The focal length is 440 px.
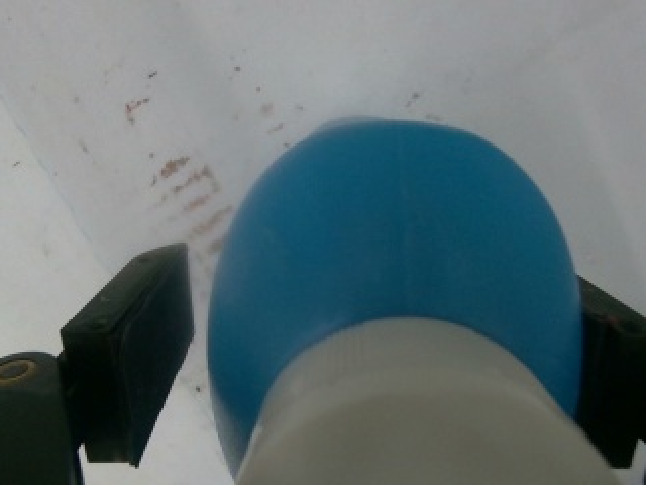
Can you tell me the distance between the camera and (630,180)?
0.783ft

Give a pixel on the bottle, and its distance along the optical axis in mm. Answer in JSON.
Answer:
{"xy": [392, 294], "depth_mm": 71}

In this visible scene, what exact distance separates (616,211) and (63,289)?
1.066 feet

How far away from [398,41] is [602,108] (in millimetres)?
112

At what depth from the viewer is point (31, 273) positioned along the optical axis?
0.866ft

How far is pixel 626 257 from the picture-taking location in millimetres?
248

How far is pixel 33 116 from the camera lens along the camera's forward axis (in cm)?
24.7

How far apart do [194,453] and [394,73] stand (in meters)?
0.258

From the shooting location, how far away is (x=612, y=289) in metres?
0.254

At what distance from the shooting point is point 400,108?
0.243 meters

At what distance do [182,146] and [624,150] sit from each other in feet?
0.782

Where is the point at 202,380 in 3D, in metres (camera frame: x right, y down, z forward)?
(-0.074, 0.084, 0.263)

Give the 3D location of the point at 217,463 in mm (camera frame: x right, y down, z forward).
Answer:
(-68, 140, 273)

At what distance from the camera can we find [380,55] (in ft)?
0.783

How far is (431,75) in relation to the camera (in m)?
0.240
